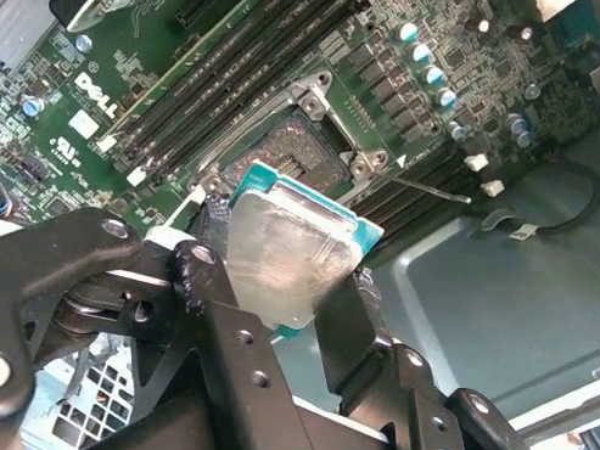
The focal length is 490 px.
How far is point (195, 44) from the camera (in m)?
0.221
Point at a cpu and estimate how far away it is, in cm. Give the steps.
Position in the image: (290, 259)
Opposite edges: (229, 224), (337, 284)
Span in pixels = sqrt((337 - 229)^2 + (284 - 224)^2) = 124 px
True span: about 3.9 cm
Distance = focal length * true span / span in pixels = 490 * 3.9 / 124 = 15.4 cm
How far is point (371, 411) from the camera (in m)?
0.107
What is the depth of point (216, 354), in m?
0.080
